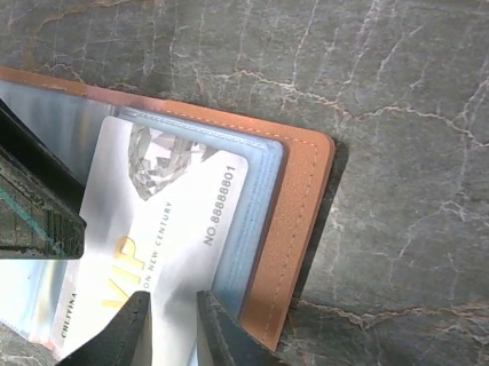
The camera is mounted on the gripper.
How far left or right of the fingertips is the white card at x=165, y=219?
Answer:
left by 0.003 m
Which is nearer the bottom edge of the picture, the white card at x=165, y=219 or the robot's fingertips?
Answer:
the robot's fingertips
